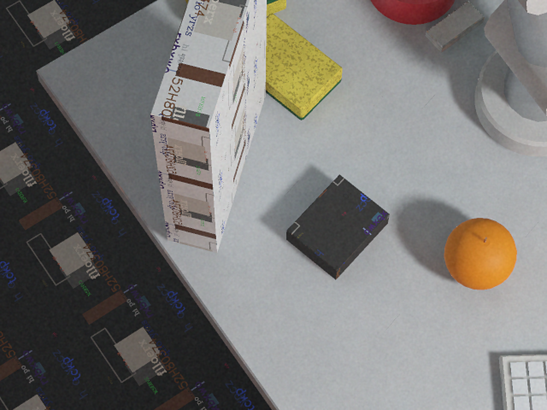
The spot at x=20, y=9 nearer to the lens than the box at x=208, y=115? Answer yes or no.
No.
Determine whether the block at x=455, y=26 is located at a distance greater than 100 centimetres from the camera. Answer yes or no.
Yes.
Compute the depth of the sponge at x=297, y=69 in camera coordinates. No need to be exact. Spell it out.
One hundred eighty-four centimetres.
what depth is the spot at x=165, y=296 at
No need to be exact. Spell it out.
Two hundred fifty centimetres.
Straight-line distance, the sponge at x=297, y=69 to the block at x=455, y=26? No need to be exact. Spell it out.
Twenty centimetres.
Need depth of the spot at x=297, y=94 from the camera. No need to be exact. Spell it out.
One hundred eighty-three centimetres.
